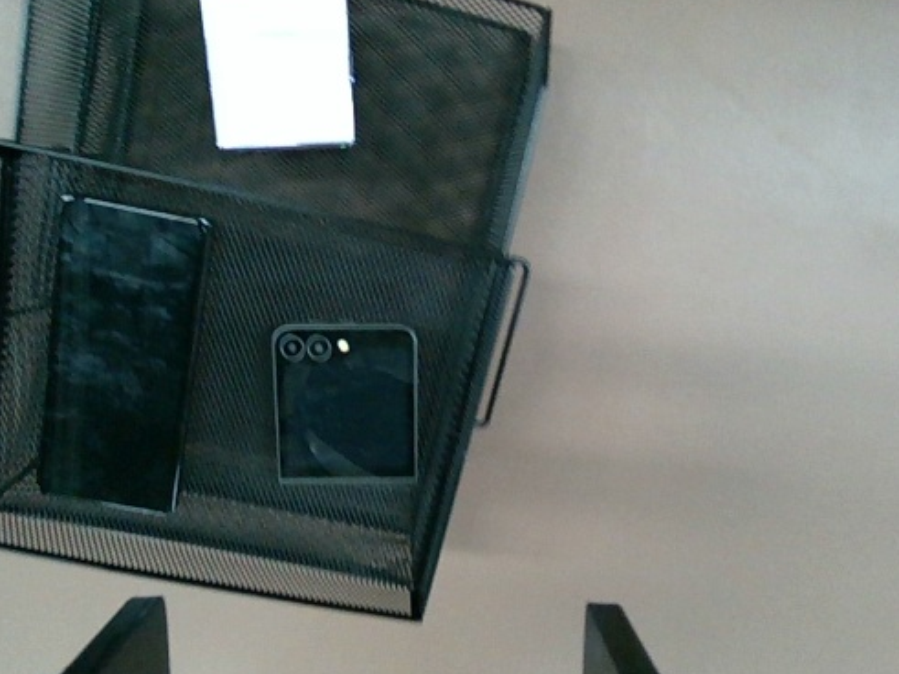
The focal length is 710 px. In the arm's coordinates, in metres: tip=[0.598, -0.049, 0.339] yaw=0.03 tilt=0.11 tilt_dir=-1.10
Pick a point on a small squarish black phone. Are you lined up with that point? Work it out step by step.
Small squarish black phone: at (345, 402)
Where the gripper would land: (385, 398)
Gap right in the image ≈ -0.020 m
Gap up in the image ≈ -0.001 m
Image right, in the arm's axes = (cos(yaw), sin(yaw)) = (cos(0.03), sin(0.03)) = (1.000, 0.030)
Image up, in the arm's axes = (-sin(yaw), cos(yaw)) = (-0.030, 1.000)
Move = gap right * image right + gap up * image up = -0.020 * (1.000, 0.030) + (-0.001) * (-0.030, 1.000) = (-0.020, -0.002) m
Target = tip + move = (0.598, -0.049) + (-0.020, -0.002) = (0.578, -0.051) m
Length of the move = sqrt((-0.020)^2 + (-0.002)^2) = 0.02010 m
Lined up (within 0.02 m)? 0.02010 >= 0.02, so no
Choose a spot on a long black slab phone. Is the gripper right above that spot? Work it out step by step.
Long black slab phone: at (118, 356)
Where the gripper would land: (385, 398)
Gap right in the image ≈ -0.132 m
Gap up in the image ≈ 0.023 m
Image right, in the arm's axes = (cos(yaw), sin(yaw)) = (cos(0.03), sin(0.03)) = (1.000, 0.030)
Image up, in the arm's axes = (-sin(yaw), cos(yaw)) = (-0.030, 1.000)
Move = gap right * image right + gap up * image up = -0.132 * (1.000, 0.030) + 0.023 * (-0.030, 1.000) = (-0.133, 0.019) m
Target = tip + move = (0.598, -0.049) + (-0.133, 0.019) = (0.465, -0.030) m
Length of the move = sqrt((-0.133)^2 + 0.019^2) = 0.134 m
Lined up (within 0.02 m)? 0.134 >= 0.02, so no
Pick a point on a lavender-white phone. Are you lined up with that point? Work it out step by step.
Lavender-white phone: at (279, 59)
Where the gripper would land: (385, 398)
Gap right in the image ≈ -0.057 m
Gap up in the image ≈ 0.179 m
Image right, in the arm's axes = (cos(yaw), sin(yaw)) = (cos(0.03), sin(0.03)) = (1.000, 0.030)
Image up, in the arm's axes = (-sin(yaw), cos(yaw)) = (-0.030, 1.000)
Move = gap right * image right + gap up * image up = -0.057 * (1.000, 0.030) + 0.179 * (-0.030, 1.000) = (-0.062, 0.177) m
Target = tip + move = (0.598, -0.049) + (-0.062, 0.177) = (0.536, 0.128) m
Length of the move = sqrt((-0.062)^2 + 0.177^2) = 0.188 m
Lined up (within 0.02 m)? 0.188 >= 0.02, so no
